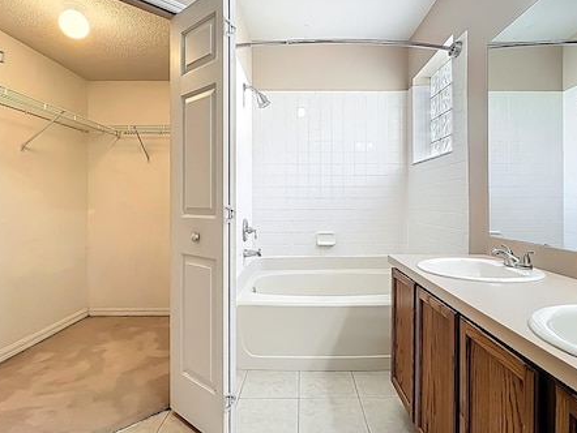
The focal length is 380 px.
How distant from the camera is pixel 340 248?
356cm

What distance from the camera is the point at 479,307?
41.6 inches

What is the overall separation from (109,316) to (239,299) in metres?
2.00

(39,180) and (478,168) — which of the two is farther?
(39,180)

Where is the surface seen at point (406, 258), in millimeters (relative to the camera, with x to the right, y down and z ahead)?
(619, 218, 1947)

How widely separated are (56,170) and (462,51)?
3383 millimetres

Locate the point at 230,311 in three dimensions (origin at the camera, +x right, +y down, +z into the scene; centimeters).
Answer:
(-26, 43, 178)

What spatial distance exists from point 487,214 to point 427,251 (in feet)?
3.48

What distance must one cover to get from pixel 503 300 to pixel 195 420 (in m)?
1.56

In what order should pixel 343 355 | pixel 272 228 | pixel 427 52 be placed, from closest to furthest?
pixel 343 355
pixel 427 52
pixel 272 228

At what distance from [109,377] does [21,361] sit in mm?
780

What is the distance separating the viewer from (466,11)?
2.25 meters

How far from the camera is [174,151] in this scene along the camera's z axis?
2.01 metres

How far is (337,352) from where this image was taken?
2528mm

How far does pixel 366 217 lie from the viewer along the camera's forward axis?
11.7 feet

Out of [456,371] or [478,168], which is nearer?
[456,371]

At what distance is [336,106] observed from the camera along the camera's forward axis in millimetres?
3554

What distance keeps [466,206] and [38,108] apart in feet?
10.1

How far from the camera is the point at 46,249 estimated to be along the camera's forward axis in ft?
10.8

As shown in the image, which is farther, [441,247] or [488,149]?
[441,247]

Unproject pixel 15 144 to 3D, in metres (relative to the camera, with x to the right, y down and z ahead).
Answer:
(-2.04, -0.55, 2.90)

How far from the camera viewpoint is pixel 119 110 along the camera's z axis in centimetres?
385

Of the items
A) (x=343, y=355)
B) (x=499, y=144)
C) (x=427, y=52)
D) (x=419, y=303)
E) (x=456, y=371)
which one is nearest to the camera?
(x=456, y=371)
